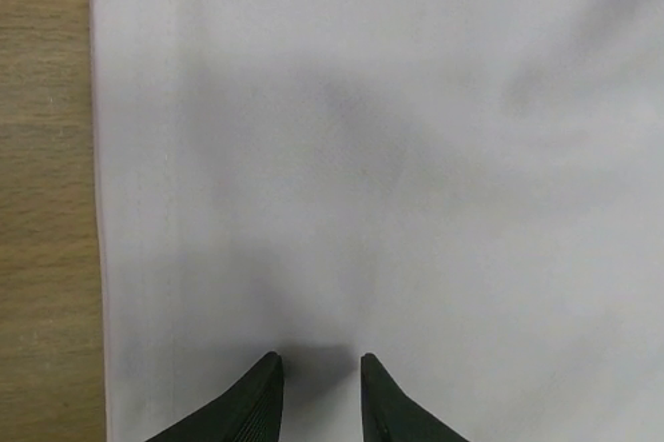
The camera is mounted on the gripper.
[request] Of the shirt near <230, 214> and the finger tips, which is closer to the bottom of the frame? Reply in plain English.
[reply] The finger tips are closer to the bottom edge than the shirt near <230, 214>.
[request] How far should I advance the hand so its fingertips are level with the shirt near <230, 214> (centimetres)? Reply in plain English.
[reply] For the fingertips to be even with the shirt near <230, 214>, the arm must advance 2.5 centimetres.
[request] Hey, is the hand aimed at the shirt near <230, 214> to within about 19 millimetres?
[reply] no
